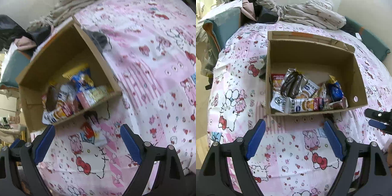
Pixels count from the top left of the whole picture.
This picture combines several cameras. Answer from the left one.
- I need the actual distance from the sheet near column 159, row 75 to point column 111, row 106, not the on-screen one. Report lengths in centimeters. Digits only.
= 14
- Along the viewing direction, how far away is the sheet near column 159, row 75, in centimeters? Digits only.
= 17
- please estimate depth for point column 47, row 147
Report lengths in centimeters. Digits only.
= 7
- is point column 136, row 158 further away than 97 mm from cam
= no
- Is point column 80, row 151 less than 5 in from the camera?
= no
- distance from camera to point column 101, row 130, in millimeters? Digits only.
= 217
